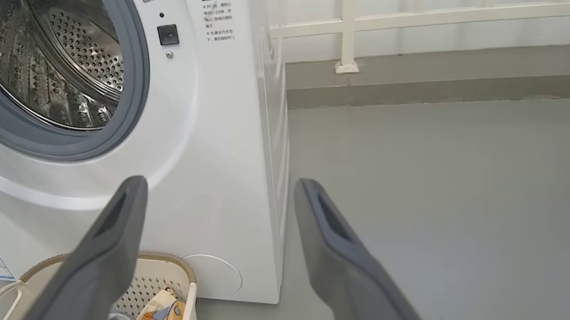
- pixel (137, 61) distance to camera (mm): 395
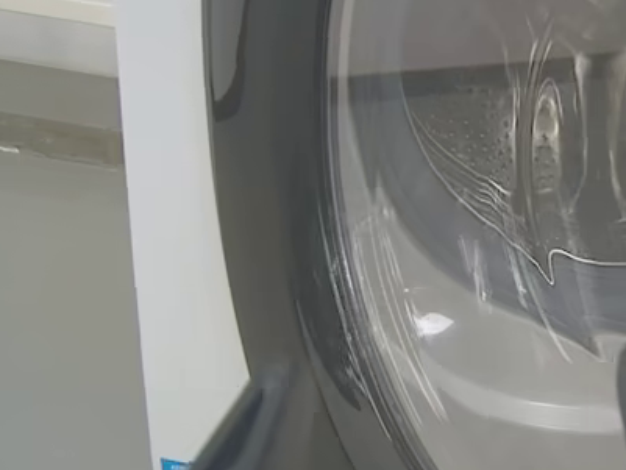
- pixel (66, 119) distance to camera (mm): 1329
